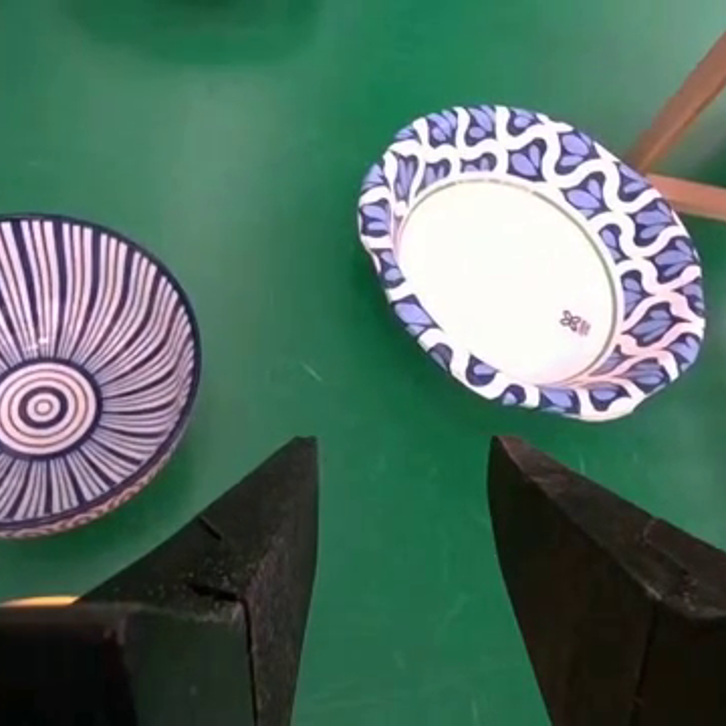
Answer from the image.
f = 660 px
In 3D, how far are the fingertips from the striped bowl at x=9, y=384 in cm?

21.7 cm

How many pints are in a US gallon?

There are 8 pints in a US gallon.

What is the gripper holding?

The gripper isn't holding anything; its jaws are open and empty.

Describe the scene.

Two dark gripper jaws are open above a green surface. A bowl with dark blue stripes and concentric rings sits at the left, and an oval dish with a blue patterned rim and a plain white center is at the upper right. Wooden bars show at the right edge, and a bit of something yellow-orange peeks out at the lower left.

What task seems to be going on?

Possibly picking up or moving dishes

